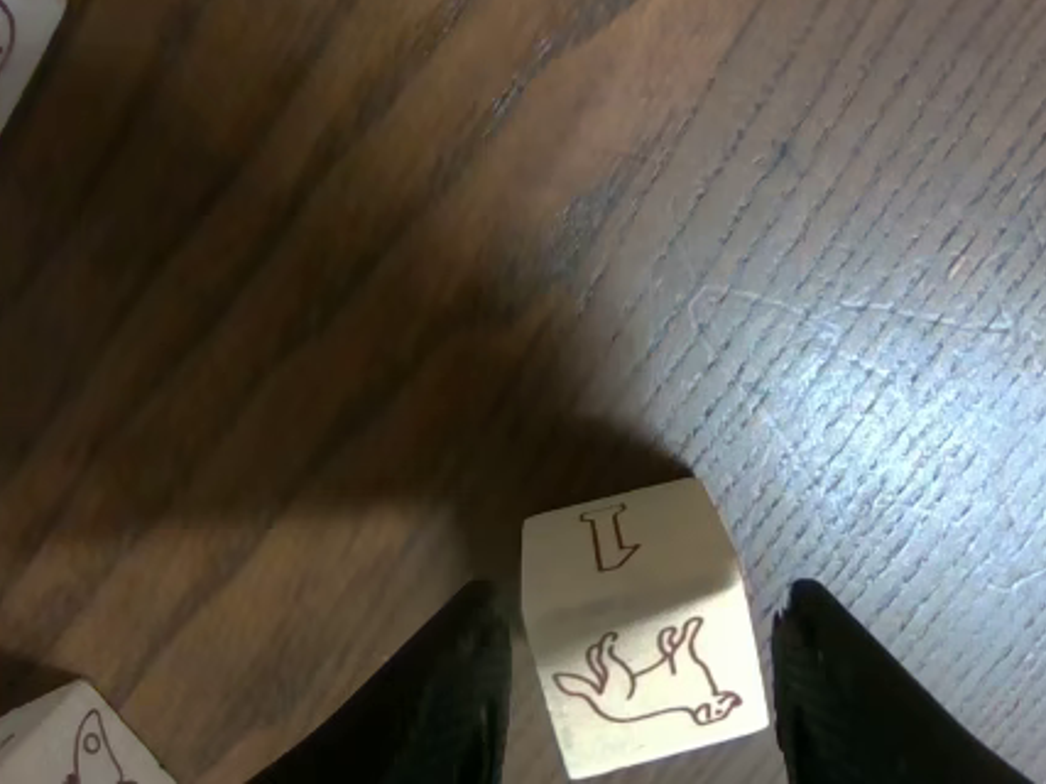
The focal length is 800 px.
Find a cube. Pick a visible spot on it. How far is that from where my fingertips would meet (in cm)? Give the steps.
Where the fingertips would meet: at (628, 625), depth ≈ 9.5 cm
Cube: at (633, 579), depth ≈ 10.5 cm
Forward = object depth - fingertip depth = 10.5 - 9.5 = 1.0 cm
Right of the fingertips ≈ 0.1 cm
Down from the fingertips ≈ -0.2 cm
Straight-line distance = √(forward² + right² + down²) = √(1.0² + 0.1² + (-0.2)²) = 1.0 cm
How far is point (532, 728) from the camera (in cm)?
14.2
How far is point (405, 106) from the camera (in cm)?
11.3
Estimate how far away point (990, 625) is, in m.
0.149
